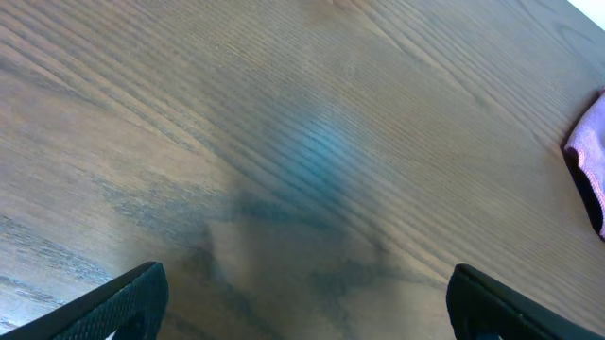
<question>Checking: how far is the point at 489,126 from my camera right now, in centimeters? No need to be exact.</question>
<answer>29 centimeters</answer>
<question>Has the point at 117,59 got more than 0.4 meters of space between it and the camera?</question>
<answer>no</answer>
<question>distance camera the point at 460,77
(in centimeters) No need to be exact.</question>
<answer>29 centimeters</answer>
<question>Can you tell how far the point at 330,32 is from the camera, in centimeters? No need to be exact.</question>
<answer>25 centimeters</answer>
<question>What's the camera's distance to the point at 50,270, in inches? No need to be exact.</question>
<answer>5 inches</answer>
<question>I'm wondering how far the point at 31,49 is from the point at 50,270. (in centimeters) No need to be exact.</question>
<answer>11 centimeters</answer>
